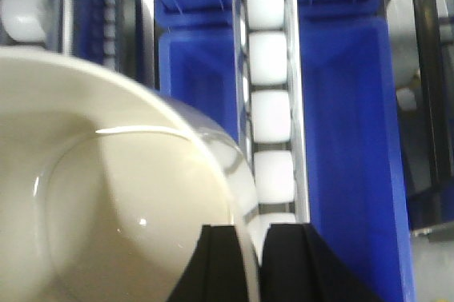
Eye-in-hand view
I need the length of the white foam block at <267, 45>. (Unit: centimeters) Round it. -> close to 3 centimeters
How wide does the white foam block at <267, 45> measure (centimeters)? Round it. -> I'd estimate 2 centimeters.
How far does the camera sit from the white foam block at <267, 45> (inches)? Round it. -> Roughly 9 inches from the viewpoint.
